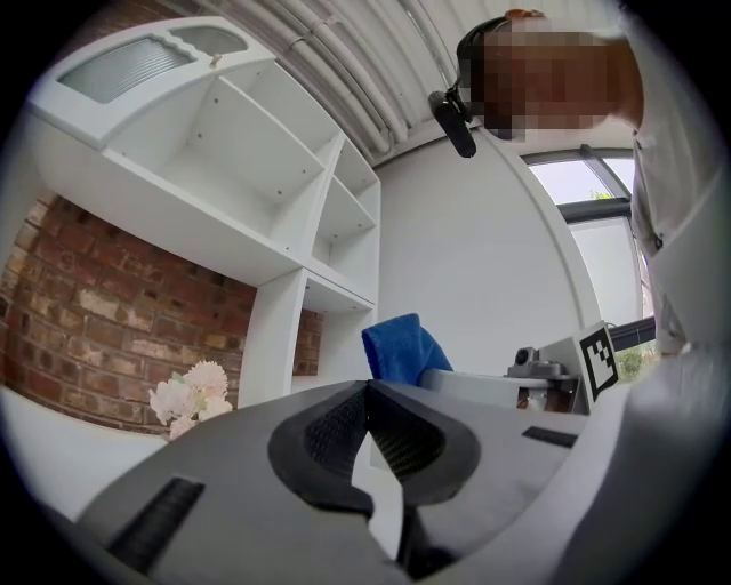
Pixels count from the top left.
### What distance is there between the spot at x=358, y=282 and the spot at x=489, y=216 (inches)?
About 30.6 in apart.

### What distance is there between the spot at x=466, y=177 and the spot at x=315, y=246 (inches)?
About 40.7 in apart.

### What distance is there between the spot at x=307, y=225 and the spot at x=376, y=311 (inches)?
About 13.0 in apart.

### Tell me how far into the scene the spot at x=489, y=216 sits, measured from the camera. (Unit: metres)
It's roughly 0.746 m from the lens.

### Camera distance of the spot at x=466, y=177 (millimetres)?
I'd say 894 mm.

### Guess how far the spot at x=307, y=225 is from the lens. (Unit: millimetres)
The spot at x=307, y=225 sits about 369 mm away.

